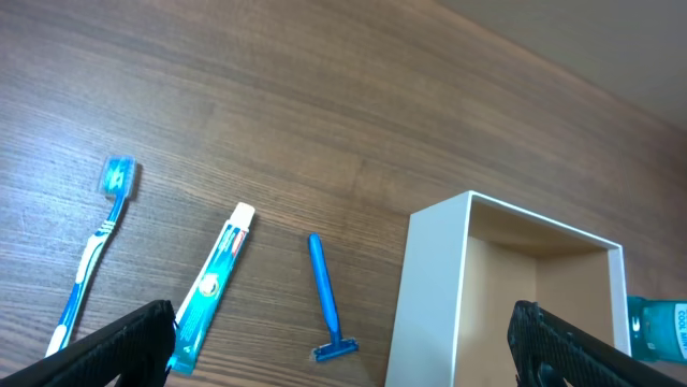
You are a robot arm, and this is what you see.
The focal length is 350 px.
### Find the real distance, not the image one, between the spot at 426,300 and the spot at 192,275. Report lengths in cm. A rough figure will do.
21 cm

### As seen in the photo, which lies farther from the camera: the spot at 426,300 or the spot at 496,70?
The spot at 496,70

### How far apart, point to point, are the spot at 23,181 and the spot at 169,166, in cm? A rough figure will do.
11 cm

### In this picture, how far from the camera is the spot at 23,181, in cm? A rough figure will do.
28 cm

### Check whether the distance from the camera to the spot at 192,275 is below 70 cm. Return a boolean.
True

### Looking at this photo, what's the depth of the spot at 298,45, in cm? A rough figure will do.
40 cm

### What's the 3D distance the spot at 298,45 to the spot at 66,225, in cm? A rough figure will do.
29 cm

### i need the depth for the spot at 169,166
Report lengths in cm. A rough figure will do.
32 cm

